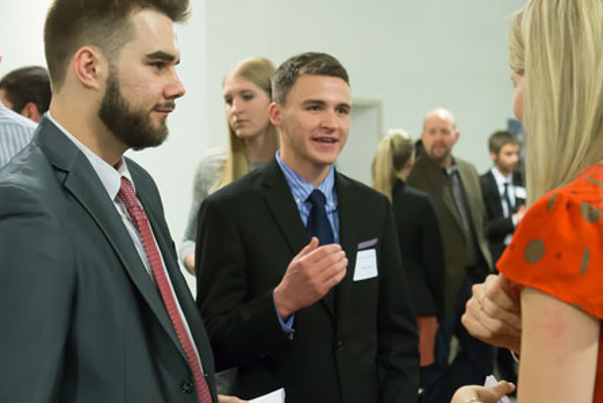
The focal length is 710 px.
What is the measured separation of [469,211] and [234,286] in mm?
3165

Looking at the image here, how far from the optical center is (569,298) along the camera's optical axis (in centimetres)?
93

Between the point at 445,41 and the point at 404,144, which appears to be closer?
the point at 404,144

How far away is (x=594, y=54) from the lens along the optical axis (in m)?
1.03

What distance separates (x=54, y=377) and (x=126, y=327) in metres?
0.15

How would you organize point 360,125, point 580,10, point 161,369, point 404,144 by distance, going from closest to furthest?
point 580,10 → point 161,369 → point 404,144 → point 360,125

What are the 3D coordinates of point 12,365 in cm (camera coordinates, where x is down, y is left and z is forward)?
(24, 42, 105)

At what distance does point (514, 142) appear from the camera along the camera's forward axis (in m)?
5.92

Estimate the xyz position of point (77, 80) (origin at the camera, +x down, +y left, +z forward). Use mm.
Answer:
(-224, 414, 1327)

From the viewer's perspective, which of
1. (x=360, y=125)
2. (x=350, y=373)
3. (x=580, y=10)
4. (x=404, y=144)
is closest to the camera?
(x=580, y=10)

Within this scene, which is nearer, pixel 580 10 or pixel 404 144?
pixel 580 10

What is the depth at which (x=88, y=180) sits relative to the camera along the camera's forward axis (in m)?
1.23

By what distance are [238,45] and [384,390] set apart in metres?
4.01

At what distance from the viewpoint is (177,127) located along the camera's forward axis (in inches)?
189

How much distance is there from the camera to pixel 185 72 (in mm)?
4849

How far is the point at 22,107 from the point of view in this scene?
336 cm

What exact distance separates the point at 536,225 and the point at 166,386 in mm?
685

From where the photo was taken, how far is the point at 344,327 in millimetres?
1842

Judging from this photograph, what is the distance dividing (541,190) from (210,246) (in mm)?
1021

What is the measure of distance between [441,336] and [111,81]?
141 inches

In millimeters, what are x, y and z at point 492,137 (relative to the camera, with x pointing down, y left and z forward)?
(-550, -1639, 6083)

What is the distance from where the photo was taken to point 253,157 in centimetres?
293

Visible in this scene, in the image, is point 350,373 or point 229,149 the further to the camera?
point 229,149
